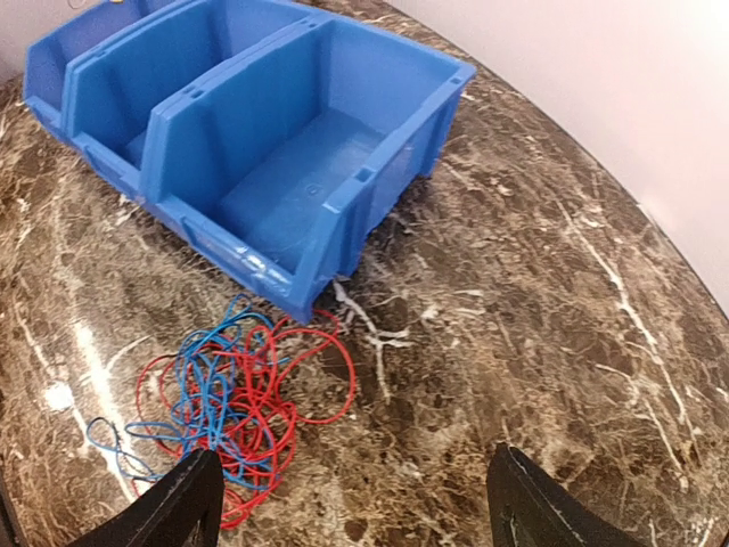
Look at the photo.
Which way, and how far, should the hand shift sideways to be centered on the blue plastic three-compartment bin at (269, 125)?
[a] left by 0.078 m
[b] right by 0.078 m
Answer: a
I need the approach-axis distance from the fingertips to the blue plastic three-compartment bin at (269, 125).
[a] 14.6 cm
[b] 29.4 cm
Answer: b
